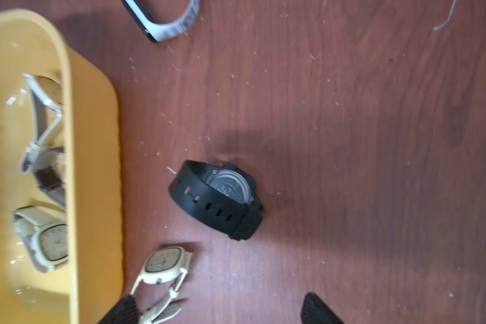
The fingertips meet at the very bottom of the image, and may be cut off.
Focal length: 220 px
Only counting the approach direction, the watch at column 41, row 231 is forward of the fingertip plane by 0.088 m.
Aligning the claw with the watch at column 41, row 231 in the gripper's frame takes 0.154 m left and 0.032 m down.
